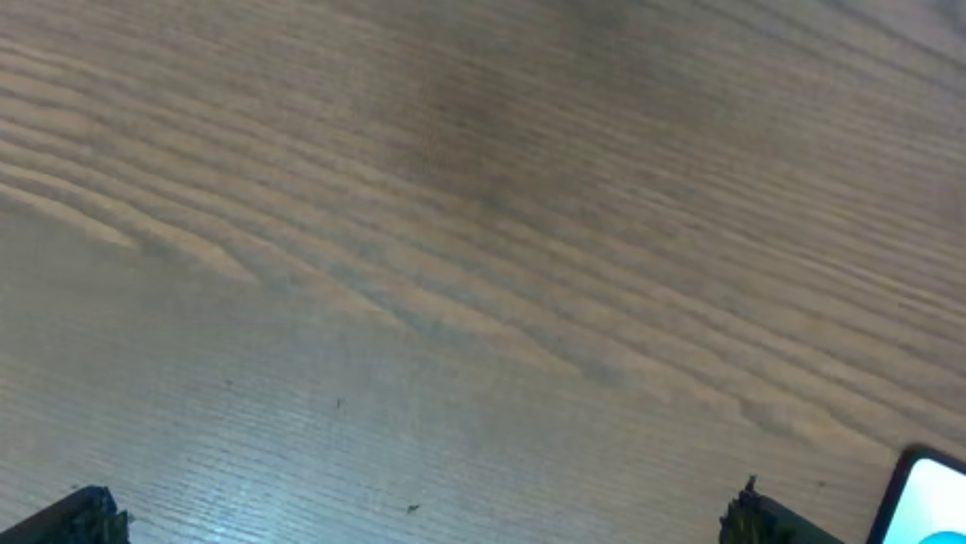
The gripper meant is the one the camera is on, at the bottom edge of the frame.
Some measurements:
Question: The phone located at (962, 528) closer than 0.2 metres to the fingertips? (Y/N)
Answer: N

